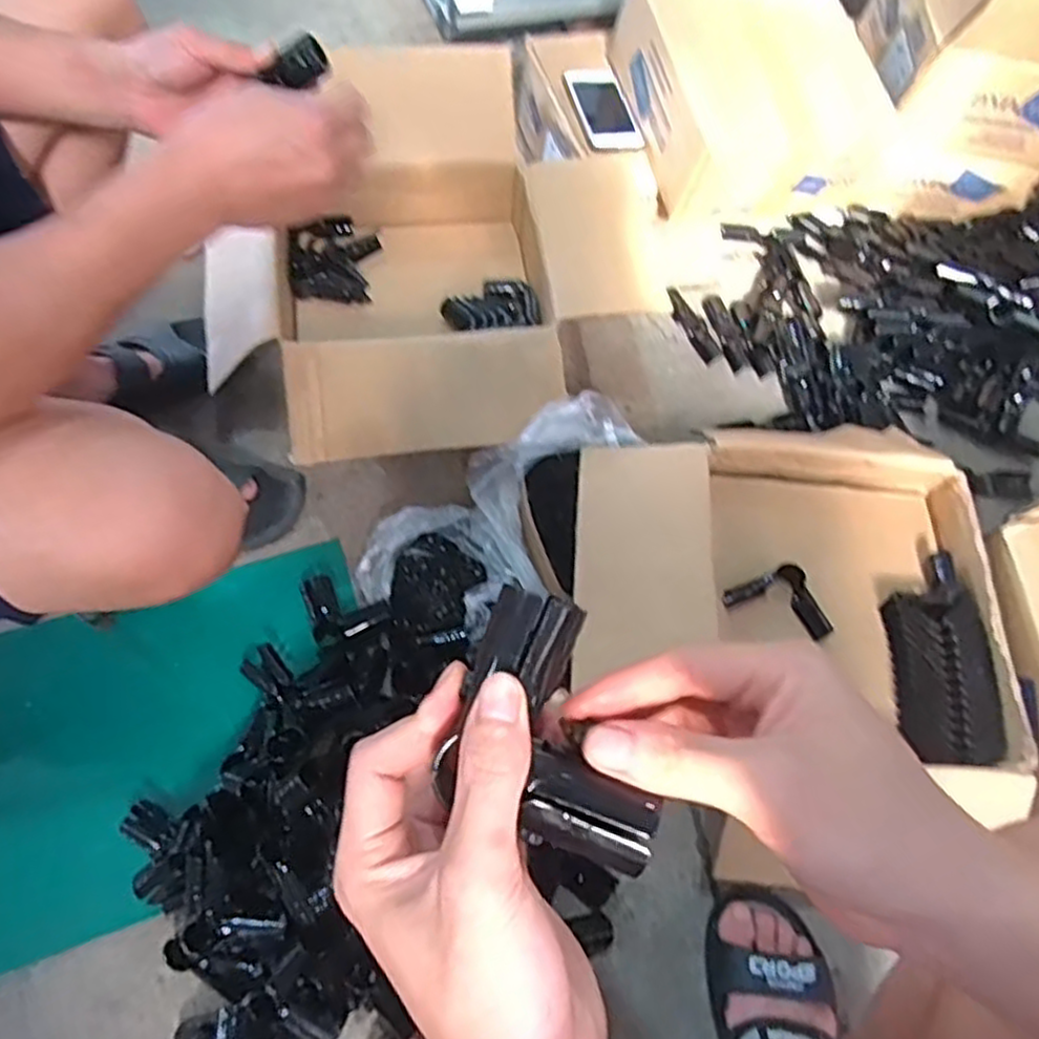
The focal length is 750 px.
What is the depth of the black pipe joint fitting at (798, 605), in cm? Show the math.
Opposite edges: (723, 590), (833, 629)
Actual span across the line of sight ~ 12.1 cm
Apparent span = sqrt((833 - 723)**2 + (629 - 590)**2) = 117 px
Depth = focal length * actual span / apparent span = 750 * 12.1 / 117 = 77.6 cm
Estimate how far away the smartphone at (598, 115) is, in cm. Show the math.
Opposite edges: (583, 69), (620, 152)
Actual span across the line of sight ~ 12.7 cm
Apparent span = sqrt((620 - 583)**2 + (152 - 69)**2) = 91 px
Depth = focal length * actual span / apparent span = 750 * 12.7 / 91 = 104.7 cm
